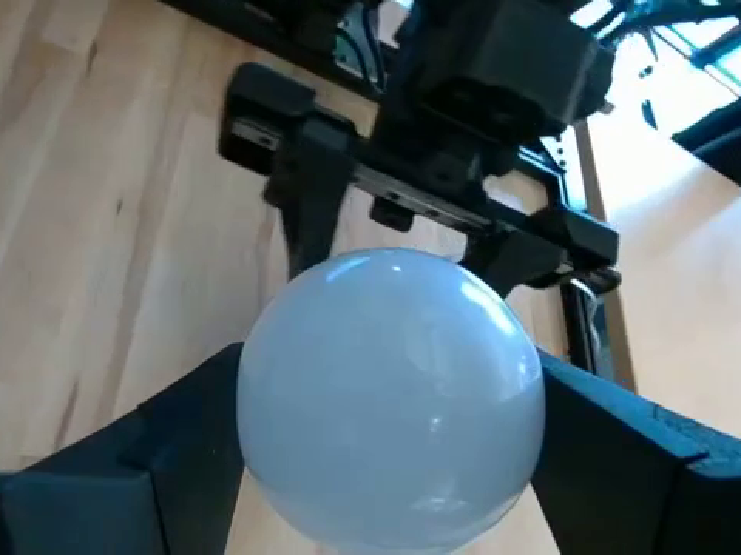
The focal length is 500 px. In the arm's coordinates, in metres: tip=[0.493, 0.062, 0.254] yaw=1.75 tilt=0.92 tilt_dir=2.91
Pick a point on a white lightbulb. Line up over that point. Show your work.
White lightbulb: pixel (389, 384)
Where the gripper would land: (383, 364)
Error right in the picture ≈ -0.015 m
Error up in the picture ≈ -0.011 m
Picture right, in the arm's axes = (cos(yaw), sin(yaw)) = (cos(1.75), sin(1.75)) = (-0.178, 0.984)
Picture up, in the arm's axes = (-sin(yaw), cos(yaw)) = (-0.984, -0.178)
Move = error right × picture right + error up × picture up = -0.015 × (-0.178, 0.984) + (-0.011) × (-0.984, -0.178) = (0.013, -0.013) m
New position = tip + move = (0.493, 0.062) + (0.013, -0.013) = (0.506, 0.049) m
Length of the move = √(0.013² + (-0.013)²) = 0.018 m
Lined up before the move (within 0.02 m)? 0.018 < 0.02, so yes
